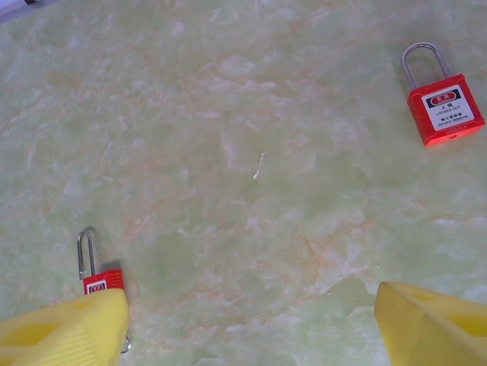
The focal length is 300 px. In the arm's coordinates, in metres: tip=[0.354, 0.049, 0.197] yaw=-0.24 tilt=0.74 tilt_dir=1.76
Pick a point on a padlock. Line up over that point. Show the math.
Padlock: pixel (444, 108)
Going straight down, the gripper lands at: (326, 267)
Gap right in the image ≈ 0.103 m
Gap up in the image ≈ 0.119 m
Image right, in the arm's axes = (cos(yaw), sin(yaw)) = (cos(-0.24), sin(-0.24)) = (0.971, -0.238)
Image up, in the arm's axes = (-sin(yaw), cos(yaw)) = (0.238, 0.971)
Move = gap right × image right + gap up × image up = 0.103 × (0.971, -0.238) + 0.119 × (0.238, 0.971) = (0.128, 0.091) m
Target = tip + move = (0.354, 0.049) + (0.128, 0.091) = (0.482, 0.140) m
Length of the move = √(0.128² + 0.091²) = 0.157 m
Lined up to begin with (within 0.02 m)? 0.157 ≥ 0.02, so no
